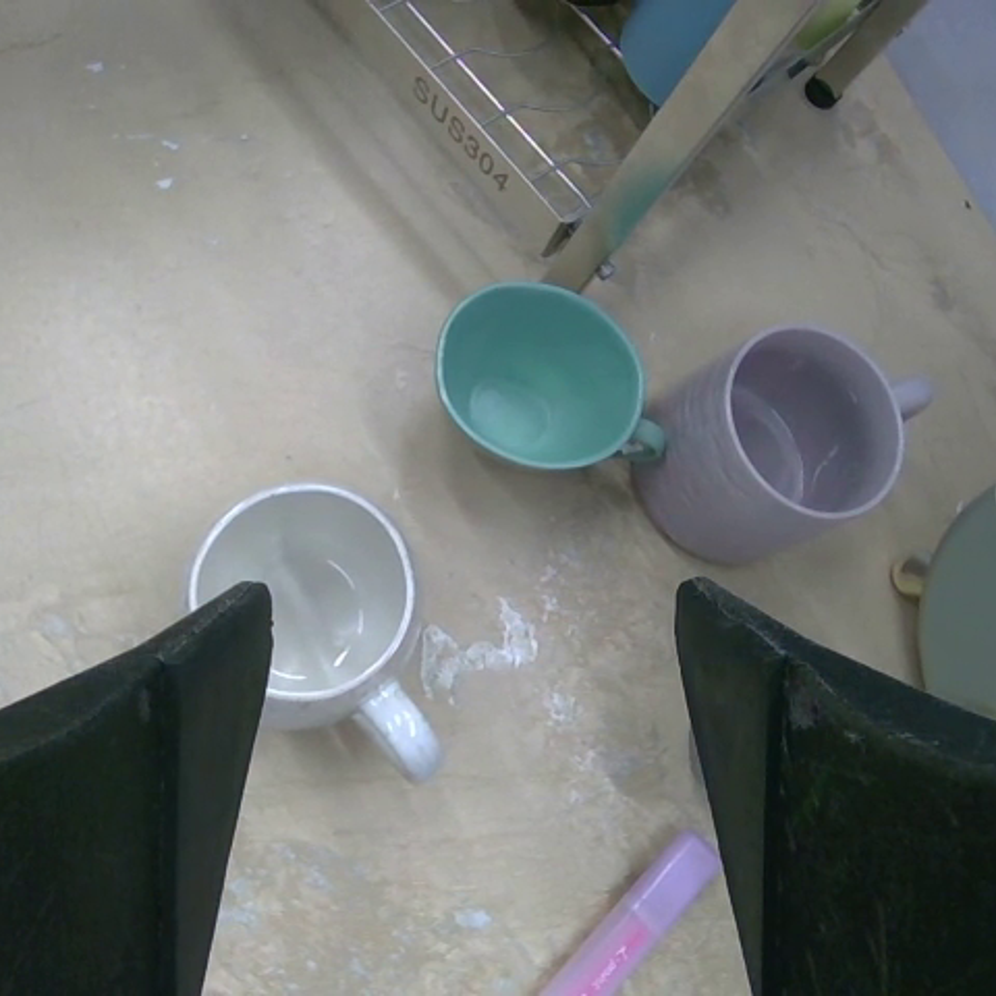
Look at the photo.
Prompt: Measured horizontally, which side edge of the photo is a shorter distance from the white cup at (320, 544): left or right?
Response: left

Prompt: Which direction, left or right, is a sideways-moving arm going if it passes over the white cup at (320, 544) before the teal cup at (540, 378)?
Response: right

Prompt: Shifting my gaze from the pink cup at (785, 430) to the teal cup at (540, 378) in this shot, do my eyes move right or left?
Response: left

